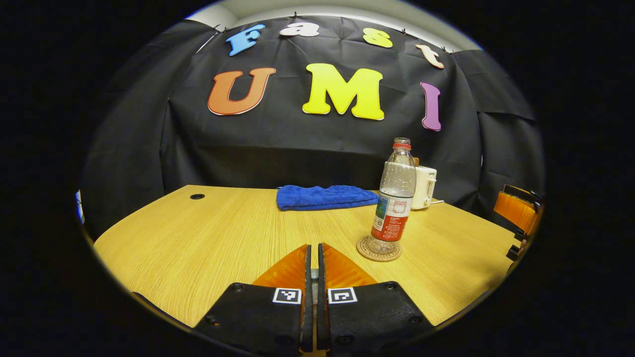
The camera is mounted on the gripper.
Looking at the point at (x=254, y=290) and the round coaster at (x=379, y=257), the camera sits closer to the point at (x=254, y=290).
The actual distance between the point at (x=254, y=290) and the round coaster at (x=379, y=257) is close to 22cm.
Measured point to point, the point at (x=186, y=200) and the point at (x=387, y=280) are 57cm apart.
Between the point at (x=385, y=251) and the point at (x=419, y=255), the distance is 8cm.
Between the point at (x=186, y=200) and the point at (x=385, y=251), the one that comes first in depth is the point at (x=385, y=251).
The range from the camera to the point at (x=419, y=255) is 21cm.
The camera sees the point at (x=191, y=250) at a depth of 18cm.
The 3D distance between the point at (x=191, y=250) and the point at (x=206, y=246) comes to 3cm.
